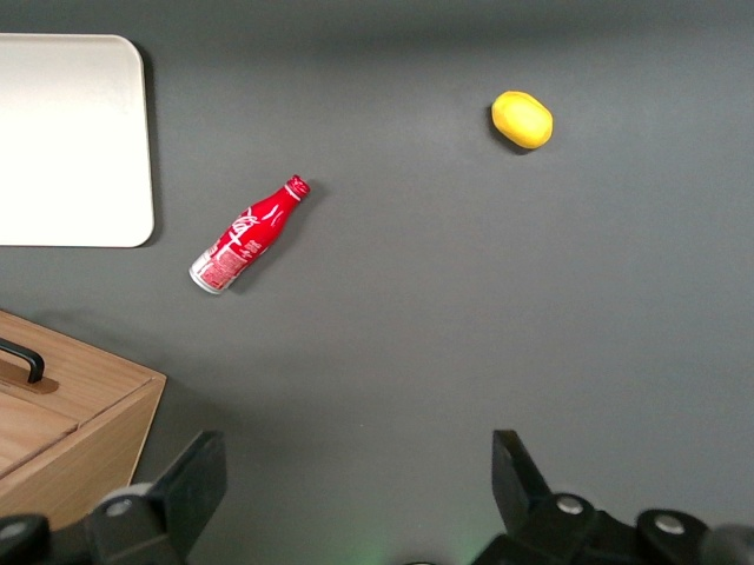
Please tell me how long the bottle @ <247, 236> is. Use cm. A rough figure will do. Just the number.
19
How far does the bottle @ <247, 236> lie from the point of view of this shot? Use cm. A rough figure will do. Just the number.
56
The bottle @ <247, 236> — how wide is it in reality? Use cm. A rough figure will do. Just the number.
5
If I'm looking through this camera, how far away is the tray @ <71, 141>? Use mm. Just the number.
599
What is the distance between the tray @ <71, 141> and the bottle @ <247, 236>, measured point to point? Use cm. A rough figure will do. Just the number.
28
